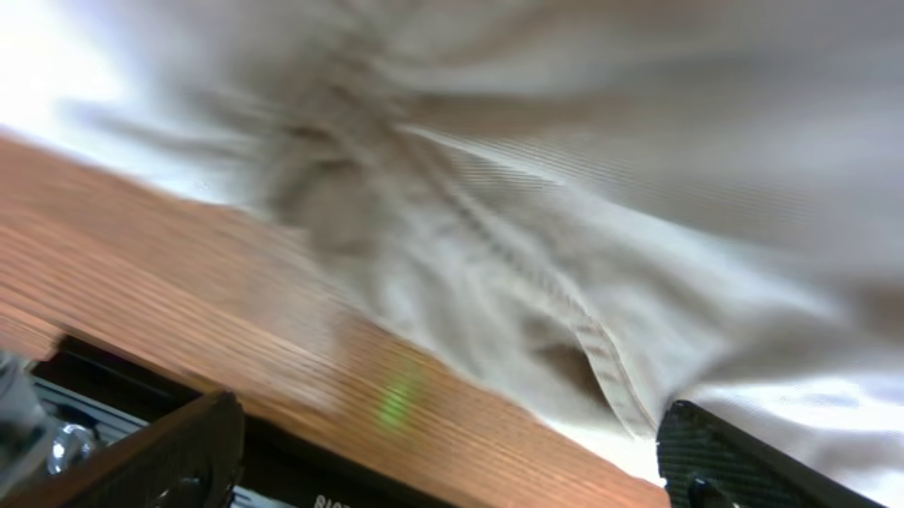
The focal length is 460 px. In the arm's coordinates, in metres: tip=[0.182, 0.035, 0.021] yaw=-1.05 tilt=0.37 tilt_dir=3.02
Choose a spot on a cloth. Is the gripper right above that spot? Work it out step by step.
Cloth: at (585, 181)
Where the gripper would land: (477, 312)
Gap right in the image: about 0.017 m
Gap up in the image: about 0.042 m
Image right, in the arm's axes = (cos(yaw), sin(yaw)) = (cos(-1.05), sin(-1.05)) = (0.498, -0.867)
Image up, in the arm's axes = (-sin(yaw), cos(yaw)) = (0.867, 0.498)
Move = gap right * image right + gap up * image up = 0.017 * (0.498, -0.867) + 0.042 * (0.867, 0.498) = (0.045, 0.006) m
Goal = tip + move = (0.182, 0.035) + (0.045, 0.006) = (0.227, 0.041) m
Distance to move = sqrt(0.045^2 + 0.006^2) = 0.045 m
Lined up (within 0.02 m)? 0.045 >= 0.02, so no
